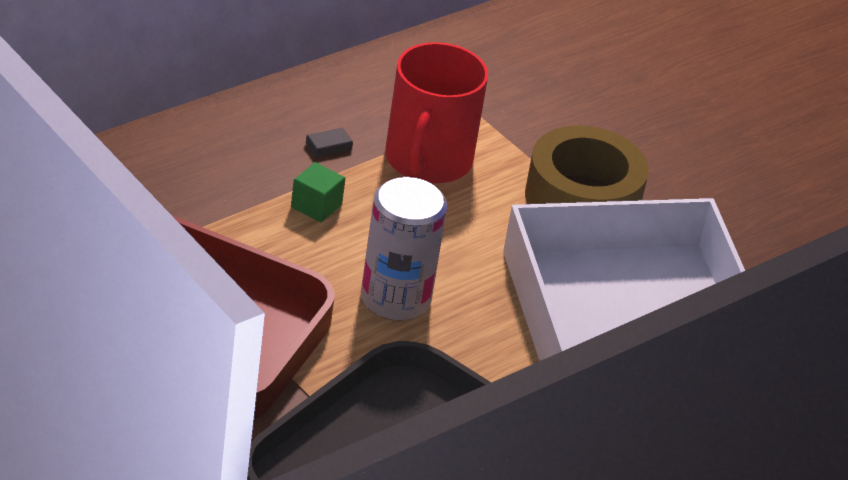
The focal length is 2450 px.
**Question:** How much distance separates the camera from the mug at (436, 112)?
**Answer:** 2.4 m.

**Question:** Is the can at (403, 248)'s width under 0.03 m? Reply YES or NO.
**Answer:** NO.

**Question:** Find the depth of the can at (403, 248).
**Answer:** 2.2 m.

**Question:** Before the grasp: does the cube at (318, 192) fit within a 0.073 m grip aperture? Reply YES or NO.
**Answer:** YES.

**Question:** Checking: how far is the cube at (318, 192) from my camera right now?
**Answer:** 2.3 m.

